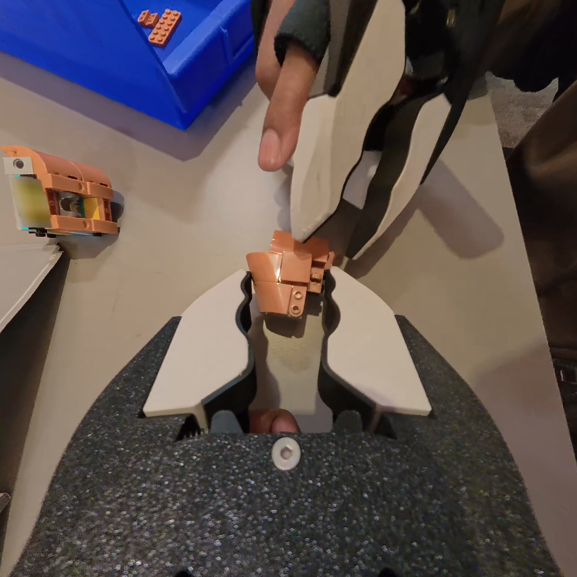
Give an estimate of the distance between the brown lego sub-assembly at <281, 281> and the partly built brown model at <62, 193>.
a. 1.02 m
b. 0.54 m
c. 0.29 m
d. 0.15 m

d

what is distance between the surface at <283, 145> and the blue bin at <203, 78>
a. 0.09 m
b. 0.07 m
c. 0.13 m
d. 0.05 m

c

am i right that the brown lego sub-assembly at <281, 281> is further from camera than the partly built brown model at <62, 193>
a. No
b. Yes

a

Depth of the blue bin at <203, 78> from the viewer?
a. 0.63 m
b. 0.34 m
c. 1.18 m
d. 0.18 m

d

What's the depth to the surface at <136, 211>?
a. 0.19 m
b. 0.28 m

a

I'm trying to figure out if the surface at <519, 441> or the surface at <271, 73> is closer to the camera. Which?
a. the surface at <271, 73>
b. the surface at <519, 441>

a

